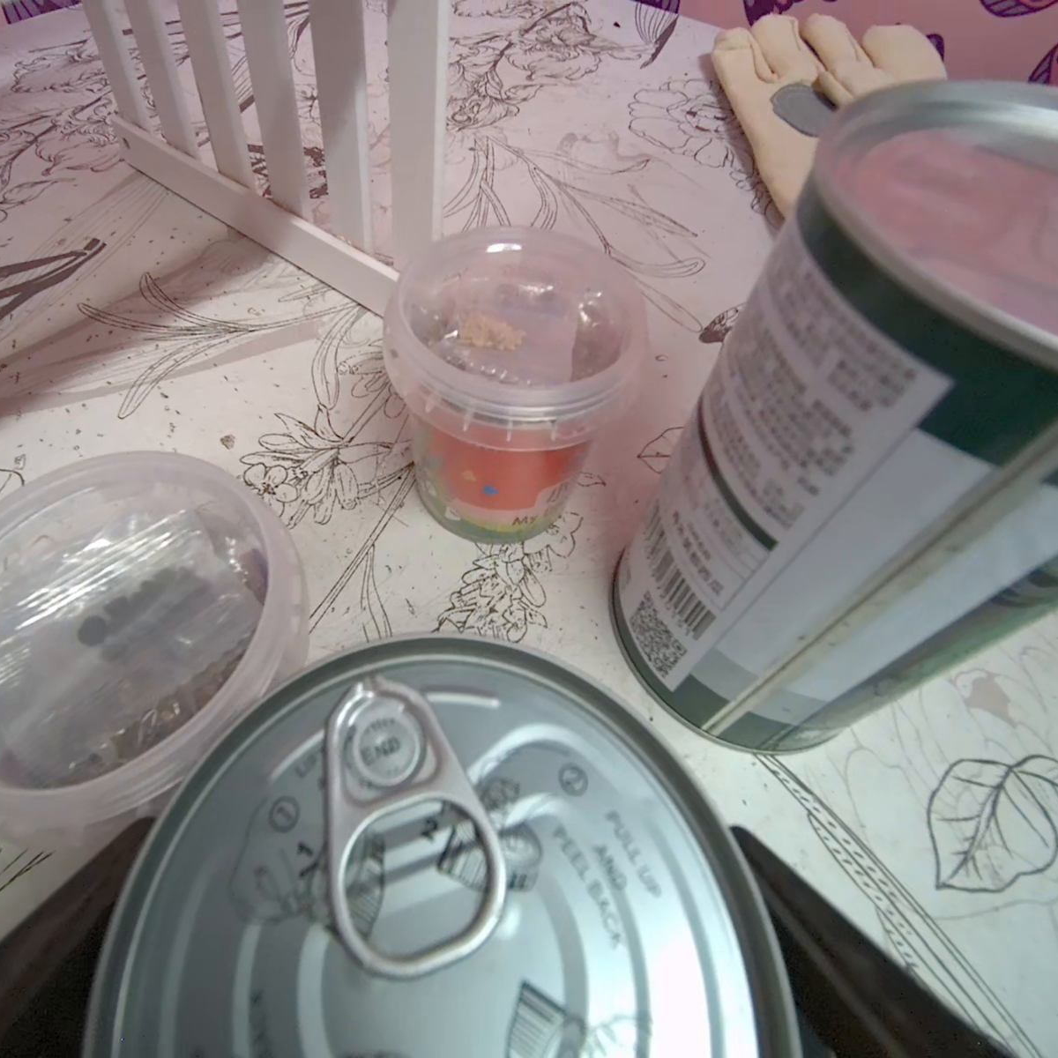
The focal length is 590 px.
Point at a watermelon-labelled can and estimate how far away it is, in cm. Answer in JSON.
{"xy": [514, 321], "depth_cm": 15.5}
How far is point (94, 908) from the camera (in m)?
0.074
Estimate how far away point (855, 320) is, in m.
0.079
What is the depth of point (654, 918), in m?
0.071
